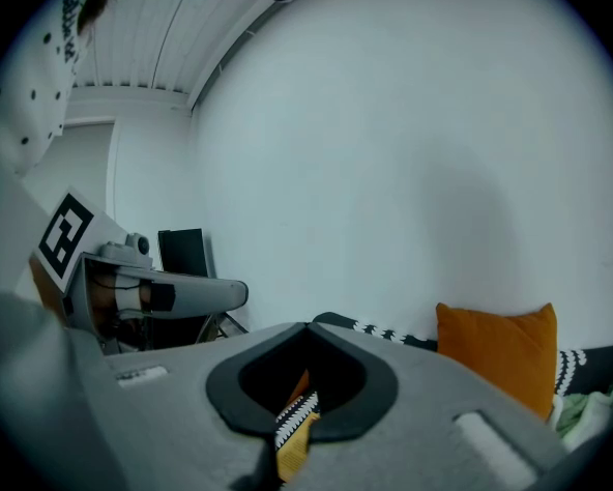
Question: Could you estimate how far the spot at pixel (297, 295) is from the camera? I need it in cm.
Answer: about 69.7 cm

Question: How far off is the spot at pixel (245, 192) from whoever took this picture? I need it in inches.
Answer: about 33.5 in

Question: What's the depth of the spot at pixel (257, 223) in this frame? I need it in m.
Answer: about 0.814 m

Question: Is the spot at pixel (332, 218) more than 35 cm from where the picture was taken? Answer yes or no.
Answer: yes

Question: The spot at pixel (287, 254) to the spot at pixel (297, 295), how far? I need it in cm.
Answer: about 19.5 cm

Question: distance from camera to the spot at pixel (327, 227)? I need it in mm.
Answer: about 552 mm

